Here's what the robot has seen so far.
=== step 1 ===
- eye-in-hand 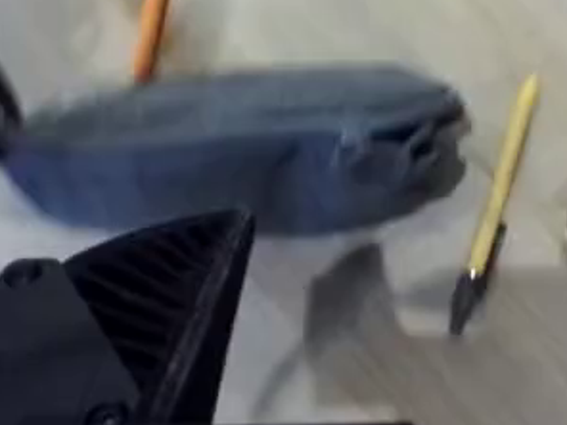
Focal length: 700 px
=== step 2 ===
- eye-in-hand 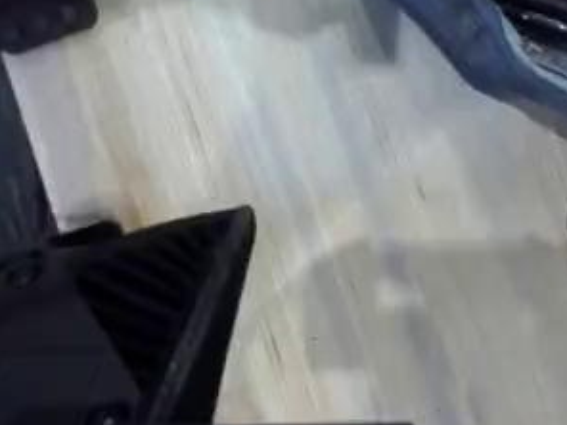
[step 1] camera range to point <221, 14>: 41.1 centimetres
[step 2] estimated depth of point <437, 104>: 44.9 centimetres
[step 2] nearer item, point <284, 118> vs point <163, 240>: point <163, 240>
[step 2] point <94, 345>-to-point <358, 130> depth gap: 32.9 centimetres
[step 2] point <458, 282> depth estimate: 45.0 centimetres
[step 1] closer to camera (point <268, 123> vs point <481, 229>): point <268, 123>
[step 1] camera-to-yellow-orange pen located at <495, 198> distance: 35.9 centimetres
